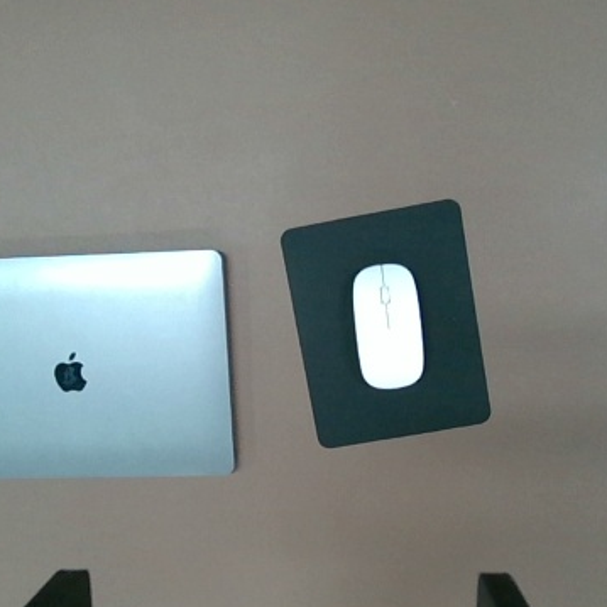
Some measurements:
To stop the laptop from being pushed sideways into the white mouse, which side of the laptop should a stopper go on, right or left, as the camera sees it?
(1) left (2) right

(2) right

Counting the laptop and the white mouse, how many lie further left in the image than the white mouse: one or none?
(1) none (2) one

(2) one

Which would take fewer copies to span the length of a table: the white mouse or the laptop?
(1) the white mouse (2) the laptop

(2) the laptop

